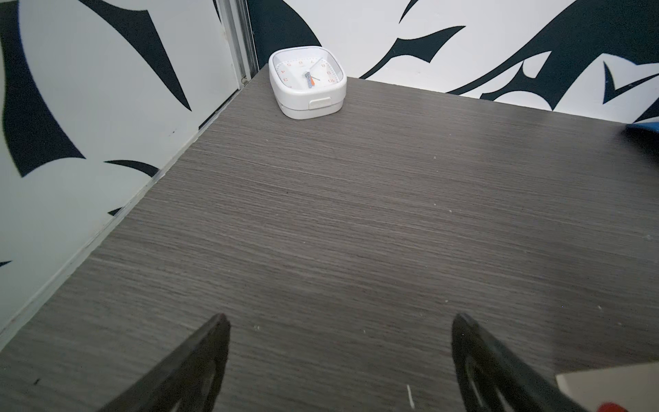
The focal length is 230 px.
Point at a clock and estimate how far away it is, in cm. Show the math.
Pixel: (307, 83)
Edges: (272, 87), (346, 76)
Size in pixels = √((346 − 272)² + (87 − 76)²) = 75 px
Real size ≈ 9.4 cm
Distance from the camera = focal length × real size / size in pixels = 230 × 9.4 / 75 = 28.8 cm
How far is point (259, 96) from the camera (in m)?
0.329
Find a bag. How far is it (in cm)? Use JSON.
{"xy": [605, 386], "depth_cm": 13.7}
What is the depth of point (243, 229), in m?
0.197
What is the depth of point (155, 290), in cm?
16.2
